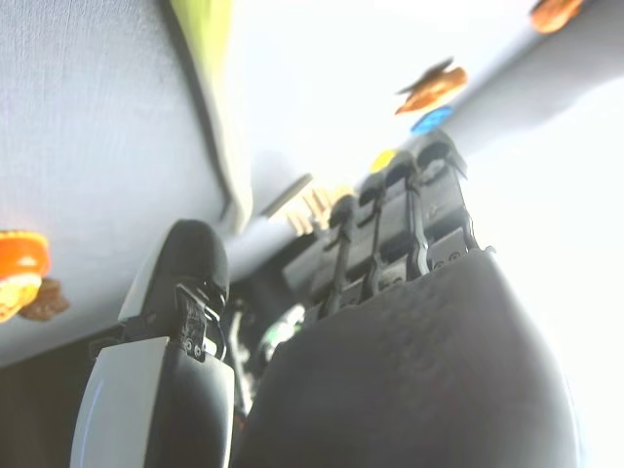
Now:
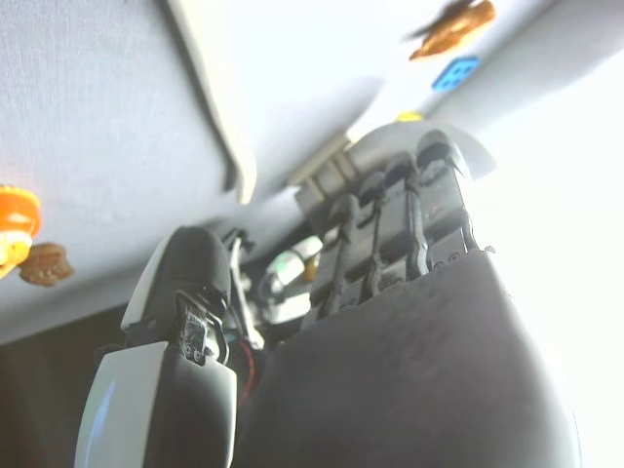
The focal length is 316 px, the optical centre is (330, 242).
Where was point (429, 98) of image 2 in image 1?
[408, 139]
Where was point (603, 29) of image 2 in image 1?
[557, 88]
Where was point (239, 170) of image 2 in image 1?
[236, 203]
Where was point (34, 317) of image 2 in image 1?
[13, 348]
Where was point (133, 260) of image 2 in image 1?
[121, 290]
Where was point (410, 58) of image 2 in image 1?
[396, 113]
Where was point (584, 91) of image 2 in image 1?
[542, 138]
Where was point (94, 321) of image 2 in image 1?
[72, 349]
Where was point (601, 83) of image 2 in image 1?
[556, 132]
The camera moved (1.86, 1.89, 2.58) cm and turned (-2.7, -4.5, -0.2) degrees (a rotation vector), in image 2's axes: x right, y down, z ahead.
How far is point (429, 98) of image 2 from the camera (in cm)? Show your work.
In image 1: (408, 139)
Lens distortion: small
Corrected for the turn = (408, 139) rotated by (2.7, 4.5, 0.2) degrees = (437, 120)
Disparity in y = 120 - 98 = 22 px
Pixels from centre = 120 - 242 = -122 px
Depth = (focal length * move down - pixels from centre * move ahead) / disparity = (316 * 1.89 - (-122) * 2.58) / 22 = (597.24 - (-314.76)) / 22 = 912 / 22 = 41.5 cm
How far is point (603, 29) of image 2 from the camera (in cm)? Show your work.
In image 1: (557, 88)
Lens distortion: too large to triangulate
Estimated depth: about 30.7 cm
